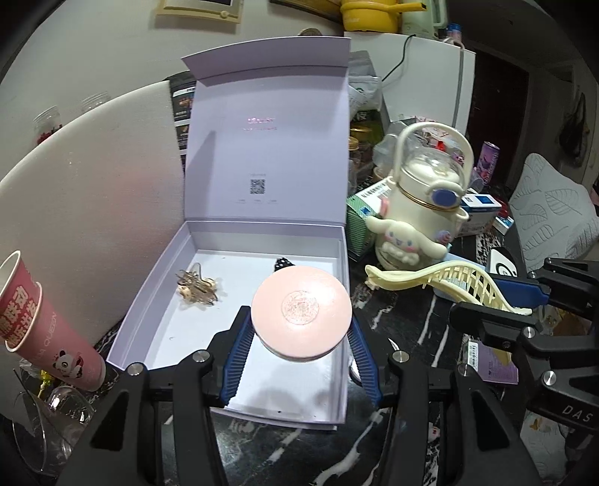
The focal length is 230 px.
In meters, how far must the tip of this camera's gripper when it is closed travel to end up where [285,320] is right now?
0.026

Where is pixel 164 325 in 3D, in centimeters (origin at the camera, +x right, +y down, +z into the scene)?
(-16.4, 8.9, 23.9)

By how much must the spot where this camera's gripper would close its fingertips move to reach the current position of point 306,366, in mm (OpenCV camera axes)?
(8, 79, 80)

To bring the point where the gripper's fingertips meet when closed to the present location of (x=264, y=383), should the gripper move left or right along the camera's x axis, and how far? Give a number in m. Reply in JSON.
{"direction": "left", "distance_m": 0.033}

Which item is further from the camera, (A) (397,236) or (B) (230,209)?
(B) (230,209)

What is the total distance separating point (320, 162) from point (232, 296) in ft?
0.650

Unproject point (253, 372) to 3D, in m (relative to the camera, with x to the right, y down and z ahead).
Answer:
(-0.045, 0.120, 0.206)

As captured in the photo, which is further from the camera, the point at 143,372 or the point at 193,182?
the point at 193,182

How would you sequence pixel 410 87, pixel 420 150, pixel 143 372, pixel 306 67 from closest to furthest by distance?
pixel 143 372
pixel 420 150
pixel 306 67
pixel 410 87

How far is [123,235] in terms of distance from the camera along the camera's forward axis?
0.712ft

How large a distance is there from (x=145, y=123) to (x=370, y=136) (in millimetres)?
423

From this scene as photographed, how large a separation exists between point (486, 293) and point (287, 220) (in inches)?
9.24

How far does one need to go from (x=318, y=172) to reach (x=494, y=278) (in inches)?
8.84

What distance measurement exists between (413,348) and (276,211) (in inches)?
9.20

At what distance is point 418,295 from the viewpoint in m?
0.271

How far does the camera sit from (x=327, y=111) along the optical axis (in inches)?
9.84

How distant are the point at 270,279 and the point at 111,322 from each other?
0.904 ft

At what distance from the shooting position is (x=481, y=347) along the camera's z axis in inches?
7.42

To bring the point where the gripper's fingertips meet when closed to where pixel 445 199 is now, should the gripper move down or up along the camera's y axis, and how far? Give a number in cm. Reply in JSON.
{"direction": "up", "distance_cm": 8.7}

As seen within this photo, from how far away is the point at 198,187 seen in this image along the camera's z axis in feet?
0.947

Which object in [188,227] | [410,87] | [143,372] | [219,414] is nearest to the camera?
[143,372]

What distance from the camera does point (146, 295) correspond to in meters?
0.221

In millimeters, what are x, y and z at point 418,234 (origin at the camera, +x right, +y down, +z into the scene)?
(124, -19, 215)

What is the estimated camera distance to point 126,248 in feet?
0.738

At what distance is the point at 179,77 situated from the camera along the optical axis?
0.825 feet

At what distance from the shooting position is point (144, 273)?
0.259m

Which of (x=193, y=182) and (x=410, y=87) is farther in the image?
(x=410, y=87)
